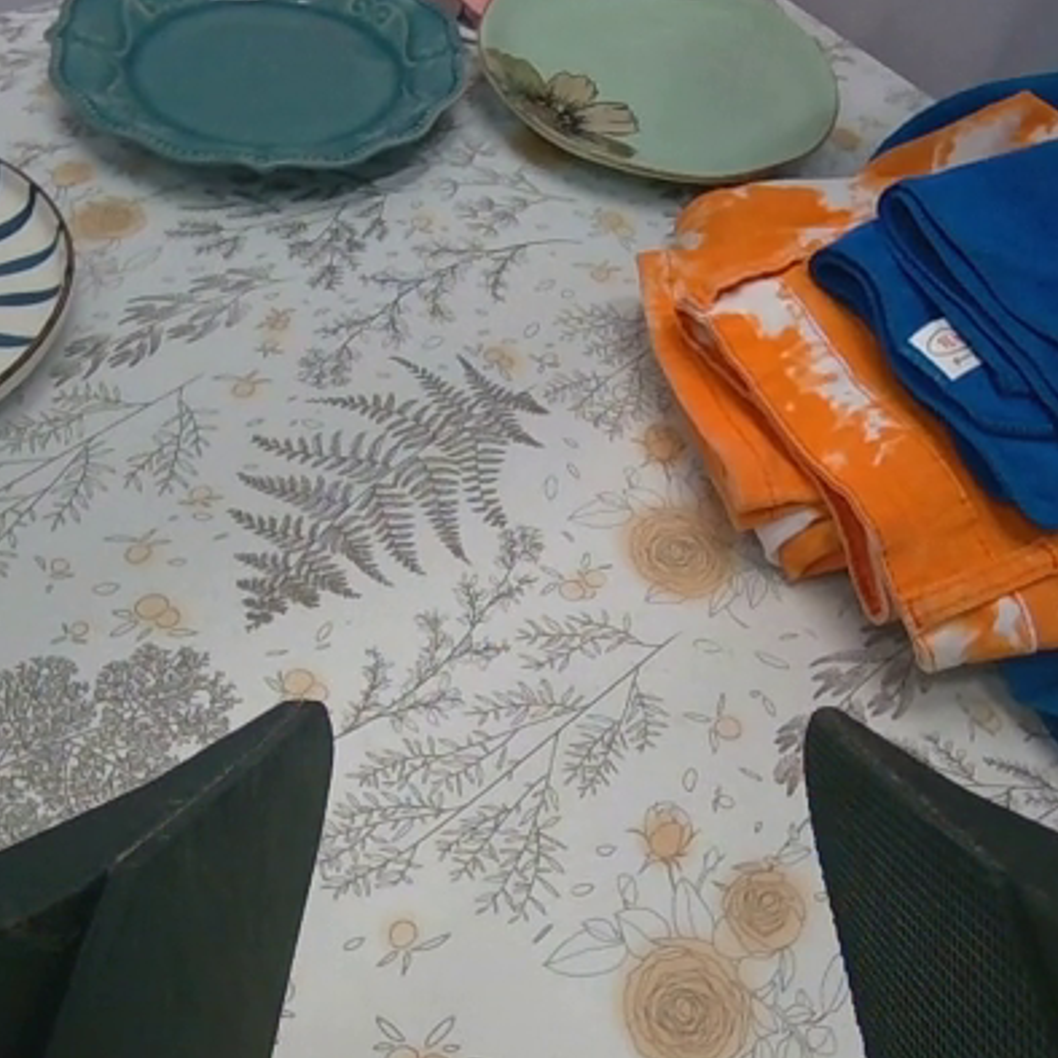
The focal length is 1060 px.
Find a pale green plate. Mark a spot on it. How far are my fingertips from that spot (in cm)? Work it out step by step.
Where the fingertips would meet: pixel (559, 731), depth ≈ 14.9 cm
Pale green plate: pixel (659, 71), depth ≈ 58.4 cm
Forward = object depth - fingertip depth = 58.4 - 14.9 = 43.5 cm
Right of the fingertips ≈ 5.1 cm
Down from the fingertips ≈ -31.5 cm
Straight-line distance = √(forward² + right² + down²) = √(43.5² + 5.1² + (-31.5)²) = 53.9 cm
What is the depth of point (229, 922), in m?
0.109
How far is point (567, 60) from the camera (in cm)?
57.3
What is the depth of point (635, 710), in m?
0.370
